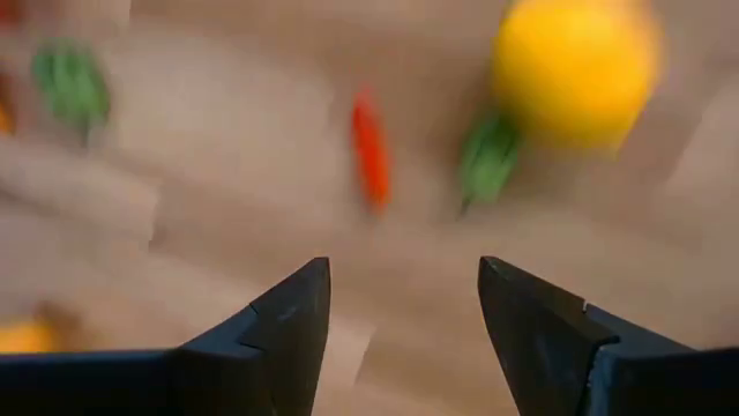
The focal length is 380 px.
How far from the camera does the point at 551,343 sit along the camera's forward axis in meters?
0.071

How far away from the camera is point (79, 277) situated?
0.797 ft

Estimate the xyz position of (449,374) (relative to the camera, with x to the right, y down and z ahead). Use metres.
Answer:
(0.042, 0.095, 0.217)

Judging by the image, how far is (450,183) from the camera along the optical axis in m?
0.190

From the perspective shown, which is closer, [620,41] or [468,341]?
[620,41]

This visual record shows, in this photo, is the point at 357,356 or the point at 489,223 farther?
the point at 357,356

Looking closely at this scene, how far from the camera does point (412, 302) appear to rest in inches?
8.24

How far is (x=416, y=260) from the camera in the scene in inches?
8.00

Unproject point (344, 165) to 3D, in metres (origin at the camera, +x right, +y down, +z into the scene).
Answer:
(-0.017, -0.023, 0.197)

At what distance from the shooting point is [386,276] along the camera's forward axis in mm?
208

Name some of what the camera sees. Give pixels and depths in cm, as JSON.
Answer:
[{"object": "green pepper", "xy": [489, 156], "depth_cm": 17.1}, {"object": "yellow lemon", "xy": [574, 71], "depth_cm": 13.1}, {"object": "red pepper", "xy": [370, 150], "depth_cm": 18.3}]

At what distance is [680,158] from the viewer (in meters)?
0.171

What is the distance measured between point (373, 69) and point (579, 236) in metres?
0.131

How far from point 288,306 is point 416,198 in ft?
0.430

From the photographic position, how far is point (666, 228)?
17.9cm

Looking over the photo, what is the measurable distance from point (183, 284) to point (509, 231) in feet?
0.641

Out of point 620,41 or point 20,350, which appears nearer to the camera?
point 620,41

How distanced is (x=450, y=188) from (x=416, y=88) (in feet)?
0.172
